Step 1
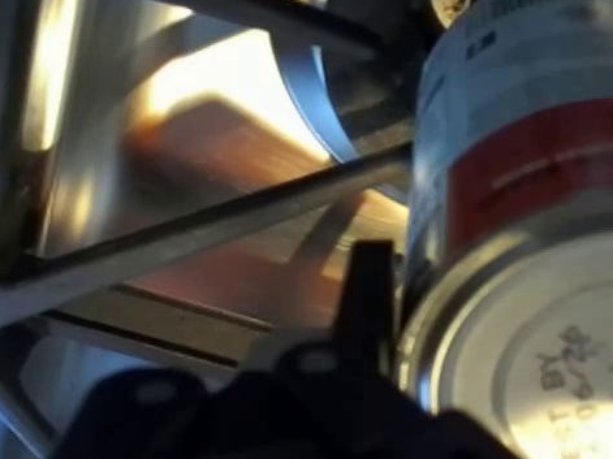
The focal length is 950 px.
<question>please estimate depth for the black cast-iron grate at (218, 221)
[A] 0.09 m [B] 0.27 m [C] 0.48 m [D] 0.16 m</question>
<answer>B</answer>
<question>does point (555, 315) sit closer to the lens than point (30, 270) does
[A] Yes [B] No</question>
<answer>A</answer>
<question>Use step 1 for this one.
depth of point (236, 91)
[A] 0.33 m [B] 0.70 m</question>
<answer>A</answer>
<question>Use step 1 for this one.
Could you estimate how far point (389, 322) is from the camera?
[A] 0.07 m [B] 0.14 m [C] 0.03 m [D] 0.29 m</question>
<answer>B</answer>
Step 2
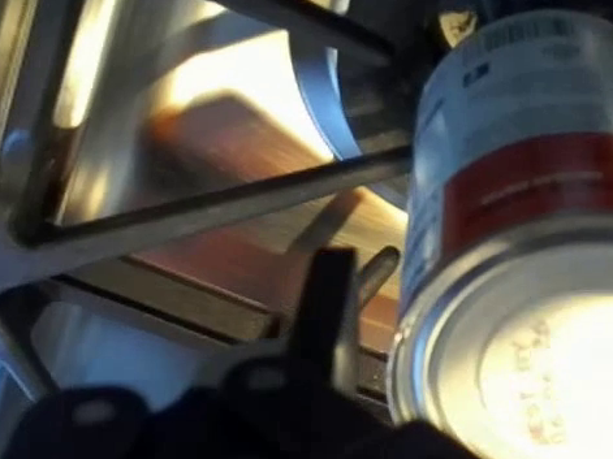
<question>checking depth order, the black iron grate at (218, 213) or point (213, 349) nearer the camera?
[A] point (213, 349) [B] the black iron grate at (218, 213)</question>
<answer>B</answer>
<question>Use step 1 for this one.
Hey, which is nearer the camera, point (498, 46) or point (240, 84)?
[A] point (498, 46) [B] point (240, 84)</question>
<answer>A</answer>
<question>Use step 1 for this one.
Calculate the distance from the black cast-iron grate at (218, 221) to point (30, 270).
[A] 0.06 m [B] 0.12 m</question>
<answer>A</answer>
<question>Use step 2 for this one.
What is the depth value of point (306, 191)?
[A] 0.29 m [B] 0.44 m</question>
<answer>A</answer>
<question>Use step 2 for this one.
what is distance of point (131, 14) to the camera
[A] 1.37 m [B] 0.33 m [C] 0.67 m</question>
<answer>B</answer>
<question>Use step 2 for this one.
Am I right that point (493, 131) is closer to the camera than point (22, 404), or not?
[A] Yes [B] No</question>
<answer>A</answer>
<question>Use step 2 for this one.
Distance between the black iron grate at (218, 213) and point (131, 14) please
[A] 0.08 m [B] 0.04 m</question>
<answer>A</answer>
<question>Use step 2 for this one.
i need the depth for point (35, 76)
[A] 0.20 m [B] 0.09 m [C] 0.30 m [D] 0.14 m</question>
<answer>C</answer>
